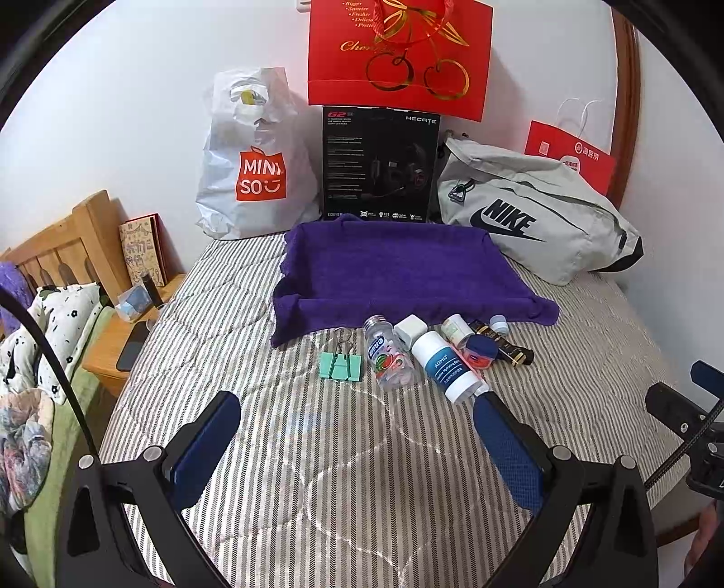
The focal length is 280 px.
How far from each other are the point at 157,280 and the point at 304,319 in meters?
0.641

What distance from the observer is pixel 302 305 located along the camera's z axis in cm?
30.8

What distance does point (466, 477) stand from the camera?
0.201m

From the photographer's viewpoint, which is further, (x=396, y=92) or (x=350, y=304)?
(x=396, y=92)

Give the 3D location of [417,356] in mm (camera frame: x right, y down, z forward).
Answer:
(62, 44, 282)

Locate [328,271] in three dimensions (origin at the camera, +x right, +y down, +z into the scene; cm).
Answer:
(-4.4, -6.3, 40.7)

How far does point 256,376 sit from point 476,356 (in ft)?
0.776

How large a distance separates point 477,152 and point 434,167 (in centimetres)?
9.0

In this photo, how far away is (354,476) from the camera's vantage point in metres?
0.206

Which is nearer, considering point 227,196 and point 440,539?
point 440,539

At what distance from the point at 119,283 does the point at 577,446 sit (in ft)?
3.555

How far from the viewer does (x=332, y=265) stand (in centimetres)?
41.8

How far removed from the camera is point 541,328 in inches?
13.16

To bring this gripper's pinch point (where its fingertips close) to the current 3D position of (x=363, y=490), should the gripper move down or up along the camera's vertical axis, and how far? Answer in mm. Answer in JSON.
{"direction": "down", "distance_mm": 112}

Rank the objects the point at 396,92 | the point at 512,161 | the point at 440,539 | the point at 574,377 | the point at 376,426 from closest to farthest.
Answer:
the point at 440,539
the point at 376,426
the point at 574,377
the point at 396,92
the point at 512,161

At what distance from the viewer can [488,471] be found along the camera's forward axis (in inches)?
7.96

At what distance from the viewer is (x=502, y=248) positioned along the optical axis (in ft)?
1.499

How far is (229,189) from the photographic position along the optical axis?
1.343 ft

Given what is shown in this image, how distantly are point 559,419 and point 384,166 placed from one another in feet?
1.593

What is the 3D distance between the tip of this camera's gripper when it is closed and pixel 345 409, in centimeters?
13.6

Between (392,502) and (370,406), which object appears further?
(370,406)

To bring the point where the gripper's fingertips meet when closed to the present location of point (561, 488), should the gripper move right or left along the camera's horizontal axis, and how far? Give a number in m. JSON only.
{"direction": "right", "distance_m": 0.055}

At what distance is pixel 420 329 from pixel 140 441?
0.335 meters

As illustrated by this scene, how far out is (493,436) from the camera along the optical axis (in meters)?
0.089

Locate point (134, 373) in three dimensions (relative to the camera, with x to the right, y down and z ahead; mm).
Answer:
(-287, 76, 265)

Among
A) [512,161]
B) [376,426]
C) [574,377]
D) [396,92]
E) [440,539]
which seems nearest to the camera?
[440,539]

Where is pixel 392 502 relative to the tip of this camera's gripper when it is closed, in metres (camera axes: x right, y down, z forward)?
(0.028, 0.120, 0.058)
